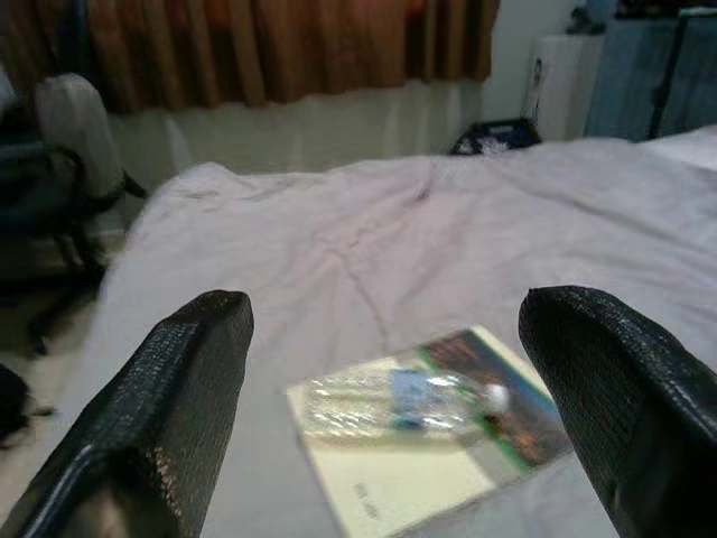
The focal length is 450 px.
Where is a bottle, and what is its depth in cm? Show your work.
Pixel: (393, 401)
Opposite edges: (305, 406), (508, 399)
Size in the image = √((508 − 305)² + (406 − 399)²) = 203 px
Actual size ≈ 21.8 cm
Depth = focal length × actual size ÷ size in the image = 450 × 21.8 ÷ 203 = 48.3 cm
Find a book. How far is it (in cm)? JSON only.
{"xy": [433, 448], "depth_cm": 45.6}
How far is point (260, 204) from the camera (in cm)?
98.5
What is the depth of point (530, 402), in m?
0.501
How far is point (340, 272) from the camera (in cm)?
74.9
